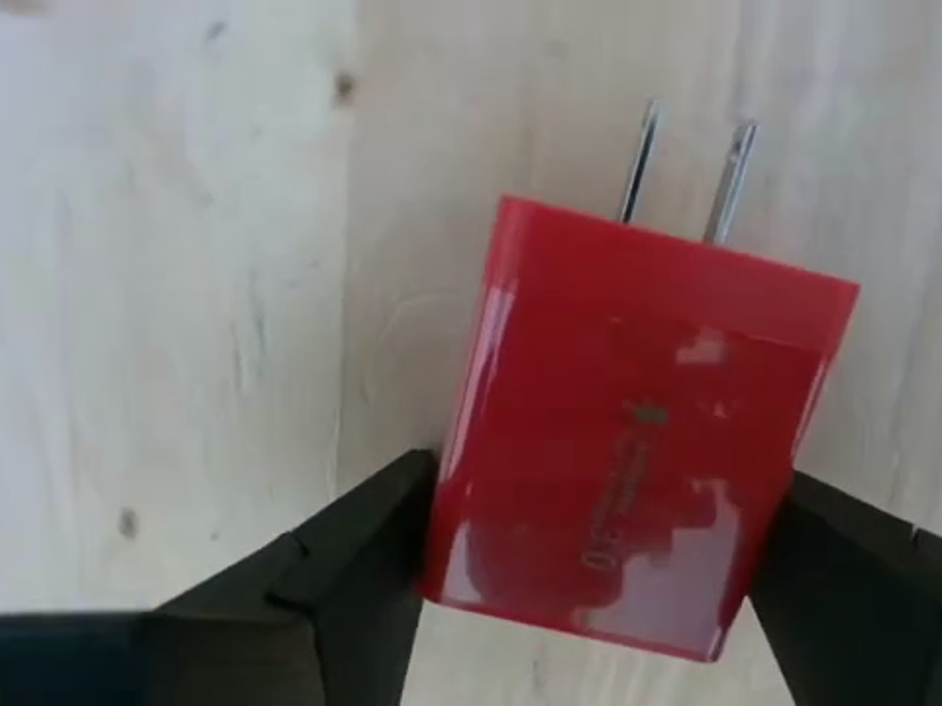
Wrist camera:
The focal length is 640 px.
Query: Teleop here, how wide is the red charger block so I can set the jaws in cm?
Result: 4.4
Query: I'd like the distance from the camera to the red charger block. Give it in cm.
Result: 8.3
